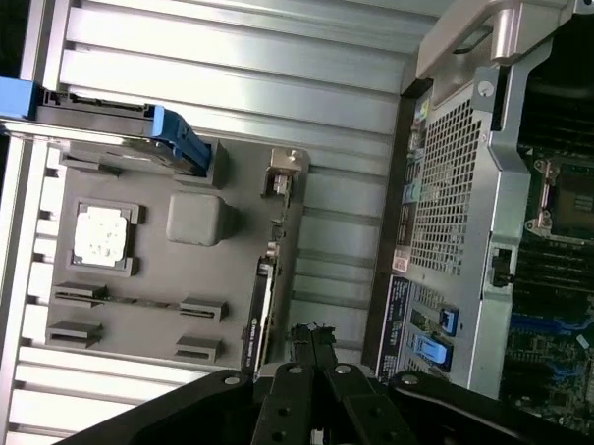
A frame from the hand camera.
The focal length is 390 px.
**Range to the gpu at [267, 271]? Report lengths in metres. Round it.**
0.28 meters

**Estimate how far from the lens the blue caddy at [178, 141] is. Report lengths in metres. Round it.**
0.22 meters

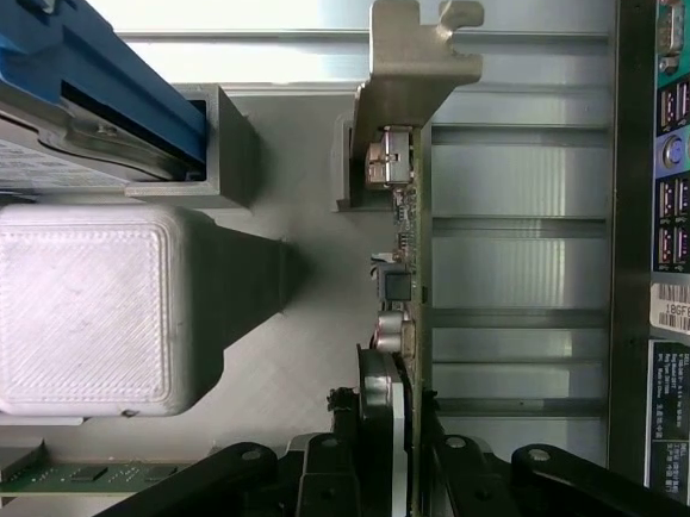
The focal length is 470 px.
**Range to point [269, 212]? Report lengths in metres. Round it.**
0.20 meters

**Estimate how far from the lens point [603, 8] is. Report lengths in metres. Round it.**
0.20 meters

